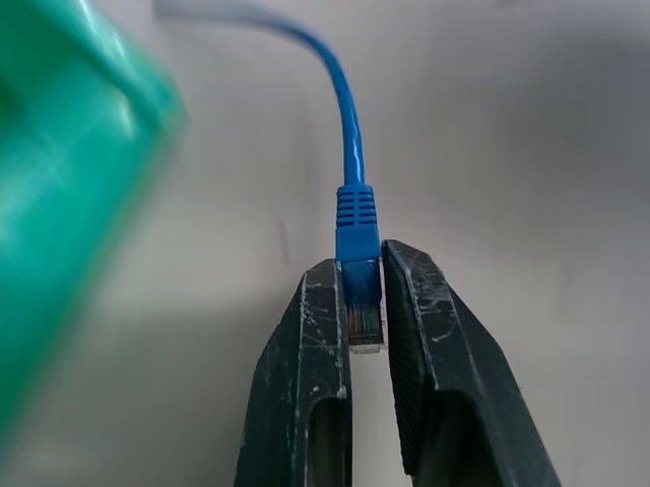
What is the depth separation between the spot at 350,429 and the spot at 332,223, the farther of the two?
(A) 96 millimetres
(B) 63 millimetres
B
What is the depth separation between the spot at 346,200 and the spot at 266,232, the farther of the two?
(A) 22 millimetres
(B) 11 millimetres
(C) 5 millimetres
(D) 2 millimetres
A
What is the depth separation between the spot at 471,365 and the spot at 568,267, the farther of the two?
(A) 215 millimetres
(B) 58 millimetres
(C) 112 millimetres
B
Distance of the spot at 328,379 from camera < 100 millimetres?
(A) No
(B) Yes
B
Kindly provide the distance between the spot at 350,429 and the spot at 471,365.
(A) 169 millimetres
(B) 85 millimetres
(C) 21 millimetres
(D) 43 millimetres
C
